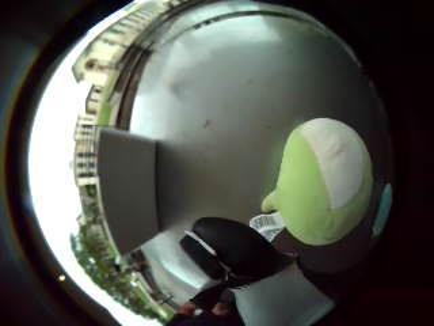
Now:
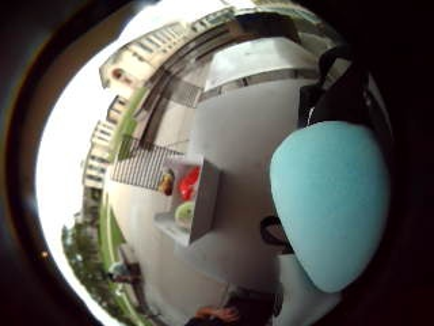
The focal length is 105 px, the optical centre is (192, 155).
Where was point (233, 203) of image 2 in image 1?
[184, 202]
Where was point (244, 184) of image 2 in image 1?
[197, 171]
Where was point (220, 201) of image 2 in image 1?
[168, 198]
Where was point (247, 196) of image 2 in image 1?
[202, 192]
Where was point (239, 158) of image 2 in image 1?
[187, 126]
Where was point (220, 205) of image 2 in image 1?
[168, 204]
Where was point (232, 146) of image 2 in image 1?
[178, 107]
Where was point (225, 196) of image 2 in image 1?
[173, 190]
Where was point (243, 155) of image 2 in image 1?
[193, 120]
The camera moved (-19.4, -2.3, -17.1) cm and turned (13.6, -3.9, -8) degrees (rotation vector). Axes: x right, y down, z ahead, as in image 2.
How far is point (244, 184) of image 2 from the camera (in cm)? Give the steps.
Match in image 1: (197, 171)
Lens distortion: too large to triangulate
Depth ≈ 39.4 cm
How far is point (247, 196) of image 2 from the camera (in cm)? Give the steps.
Match in image 1: (202, 192)
Lens distortion: too large to triangulate
Depth ≈ 37.1 cm
